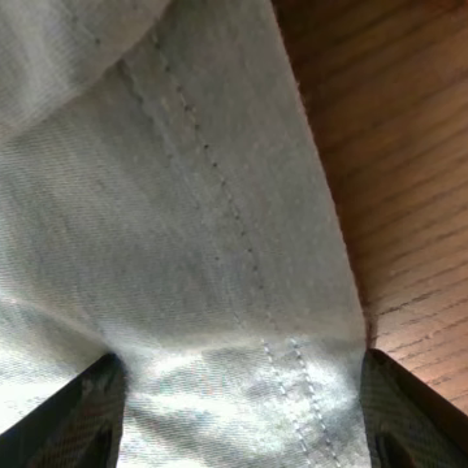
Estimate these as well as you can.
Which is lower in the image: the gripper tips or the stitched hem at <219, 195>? The gripper tips
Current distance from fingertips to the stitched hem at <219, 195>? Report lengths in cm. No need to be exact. About 5cm
